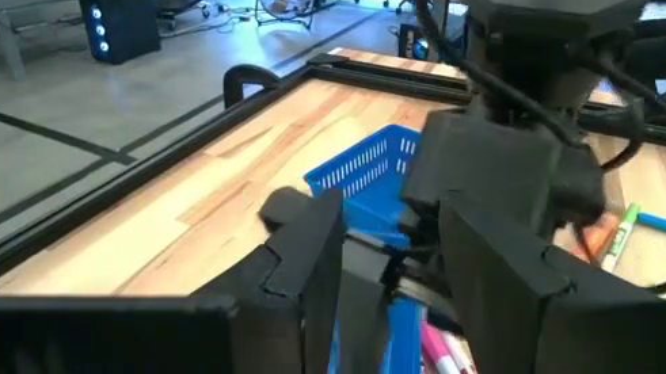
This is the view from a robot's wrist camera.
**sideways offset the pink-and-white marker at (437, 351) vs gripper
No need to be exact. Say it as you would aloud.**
five centimetres to the right

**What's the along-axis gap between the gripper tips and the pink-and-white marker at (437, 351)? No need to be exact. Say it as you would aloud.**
fourteen centimetres

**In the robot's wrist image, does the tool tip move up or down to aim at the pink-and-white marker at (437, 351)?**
down

